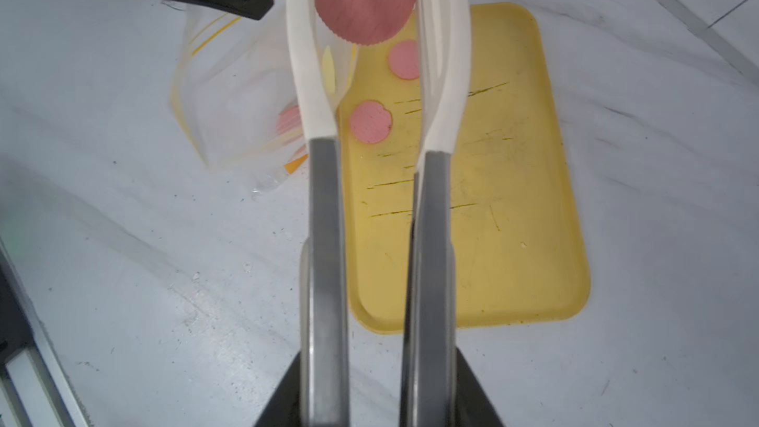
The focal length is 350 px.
The span of the pink cookie at x=370, y=116 from edge to edge is 0.04 meters.
